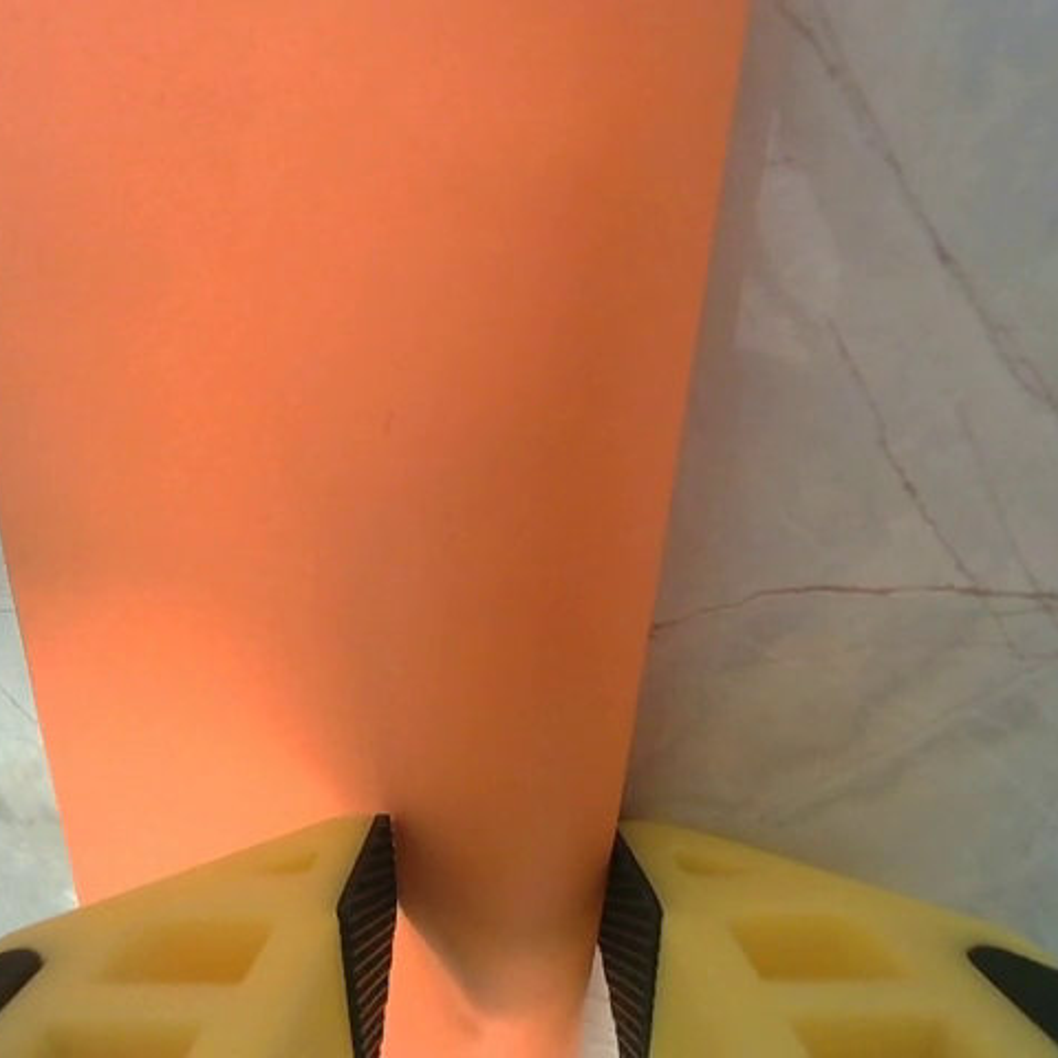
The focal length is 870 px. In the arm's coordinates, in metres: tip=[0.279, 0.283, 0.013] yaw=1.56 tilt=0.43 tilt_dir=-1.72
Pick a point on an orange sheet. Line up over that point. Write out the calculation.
Orange sheet: pixel (327, 281)
Spot straight below the gripper: (505, 848)
Error right in the image ≈ -0.018 m
Error up in the image ≈ 0.059 m
Image right, in the arm's axes = (cos(yaw), sin(yaw)) = (cos(1.56), sin(1.56)) = (0.011, 1.000)
Image up, in the arm's axes = (-sin(yaw), cos(yaw)) = (-1.000, 0.011)
Move = error right * image right + error up * image up = -0.018 * (0.011, 1.000) + 0.059 * (-1.000, 0.011) = (-0.059, -0.017) m
New position = tip + move = (0.279, 0.283) + (-0.059, -0.017) = (0.220, 0.266) m
Length of the move = sqrt((-0.059)^2 + (-0.017)^2) = 0.061 m
Lined up before moving (within 0.02 m)? 0.061 >= 0.02, so no
